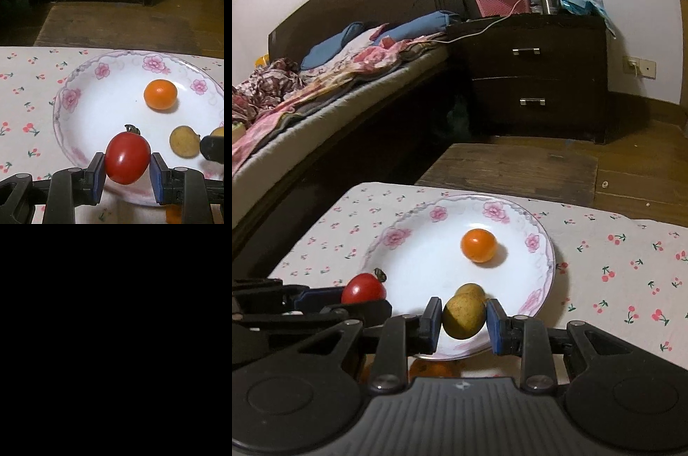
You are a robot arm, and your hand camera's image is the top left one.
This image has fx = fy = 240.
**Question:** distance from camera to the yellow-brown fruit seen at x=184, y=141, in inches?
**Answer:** 8.5

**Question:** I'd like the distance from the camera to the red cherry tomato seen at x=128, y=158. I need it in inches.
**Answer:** 5.5

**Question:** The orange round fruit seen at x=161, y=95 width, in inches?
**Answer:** 1.4

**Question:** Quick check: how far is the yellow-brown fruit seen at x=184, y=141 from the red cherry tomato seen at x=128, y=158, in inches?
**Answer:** 3.6

